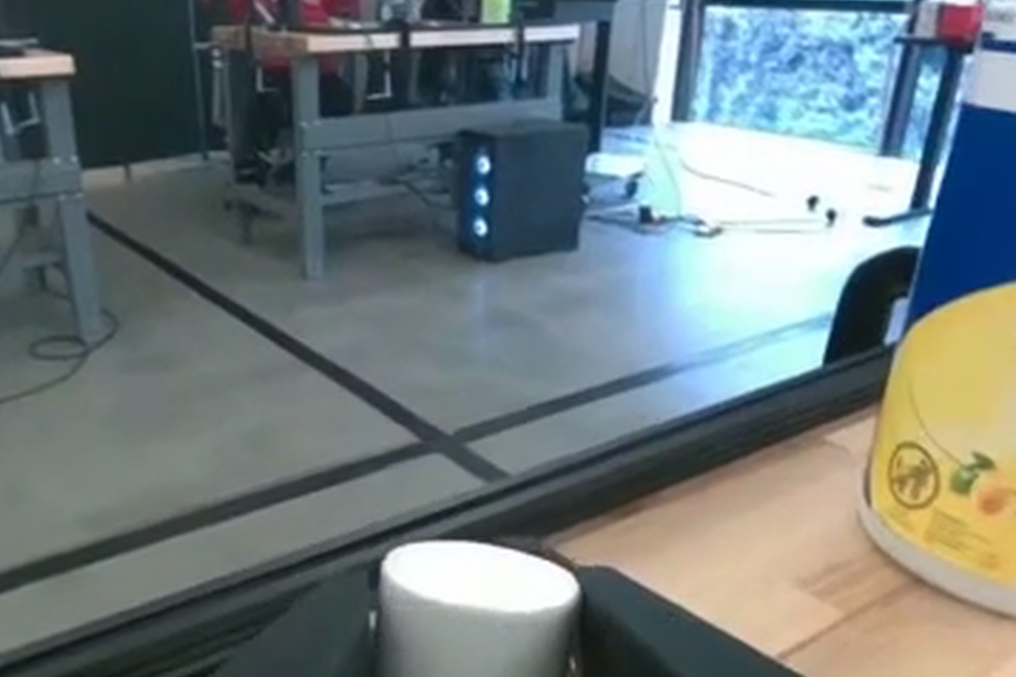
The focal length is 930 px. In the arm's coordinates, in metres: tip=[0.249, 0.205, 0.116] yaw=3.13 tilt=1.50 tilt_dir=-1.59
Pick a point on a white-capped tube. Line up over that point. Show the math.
White-capped tube: pixel (473, 632)
Where the gripper would land: (480, 604)
Offset right in the picture ≈ -0.003 m
Offset up in the picture ≈ -0.014 m
Picture right, in the arm's axes = (cos(yaw), sin(yaw)) = (cos(3.13), sin(3.13)) = (-1.000, 0.012)
Picture up, in the arm's axes = (-sin(yaw), cos(yaw)) = (-0.012, -1.000)
Move = offset right × picture right + offset up × picture up = -0.003 × (-1.000, 0.012) + (-0.014) × (-0.012, -1.000) = (0.003, 0.014) m
Target = tip + move = (0.249, 0.205) + (0.003, 0.014) = (0.252, 0.219) m
Length of the move = √(0.003² + 0.014²) = 0.014 m
Already lined up (within 0.02 m)? 0.014 < 0.02, so yes
